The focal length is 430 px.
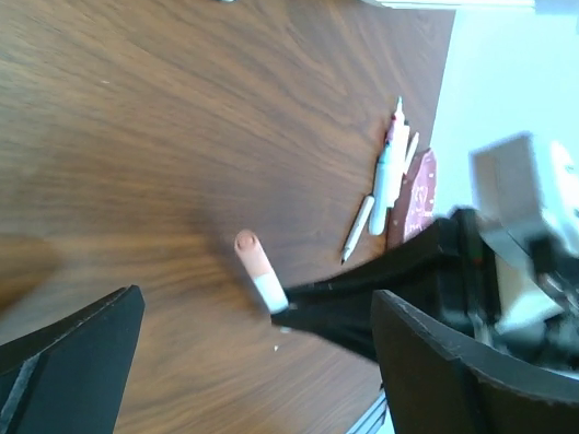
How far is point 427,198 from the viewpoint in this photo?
680mm

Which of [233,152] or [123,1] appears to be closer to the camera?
[123,1]

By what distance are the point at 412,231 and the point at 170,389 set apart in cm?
46.4

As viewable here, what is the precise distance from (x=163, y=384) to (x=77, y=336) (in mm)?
129

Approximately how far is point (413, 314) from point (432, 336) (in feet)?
0.06

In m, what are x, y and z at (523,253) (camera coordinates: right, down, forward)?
(0.080, 0.012, 0.147)

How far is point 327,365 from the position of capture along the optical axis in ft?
1.45

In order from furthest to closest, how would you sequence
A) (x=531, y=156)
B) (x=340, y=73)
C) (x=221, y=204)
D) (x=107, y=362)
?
(x=340, y=73) → (x=221, y=204) → (x=531, y=156) → (x=107, y=362)

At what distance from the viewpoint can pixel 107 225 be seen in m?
0.17

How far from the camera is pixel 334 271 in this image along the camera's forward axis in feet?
1.34

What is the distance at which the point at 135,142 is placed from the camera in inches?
6.79

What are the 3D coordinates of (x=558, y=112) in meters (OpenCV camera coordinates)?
(0.432, -0.168, 0.694)

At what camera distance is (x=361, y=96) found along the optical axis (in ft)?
1.29

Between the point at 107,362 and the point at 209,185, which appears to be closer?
the point at 107,362

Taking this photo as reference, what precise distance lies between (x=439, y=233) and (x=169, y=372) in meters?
0.15

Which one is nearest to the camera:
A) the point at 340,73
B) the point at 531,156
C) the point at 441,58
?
the point at 531,156

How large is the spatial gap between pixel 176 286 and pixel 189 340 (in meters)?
0.04

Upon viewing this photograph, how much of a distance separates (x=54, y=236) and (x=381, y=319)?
0.12 m

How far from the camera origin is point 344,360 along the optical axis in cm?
49.3

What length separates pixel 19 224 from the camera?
135mm

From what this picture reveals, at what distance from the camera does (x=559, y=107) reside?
2.275 feet

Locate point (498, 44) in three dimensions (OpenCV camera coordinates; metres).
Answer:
(0.360, -0.297, 0.746)

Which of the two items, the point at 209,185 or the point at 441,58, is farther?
the point at 441,58
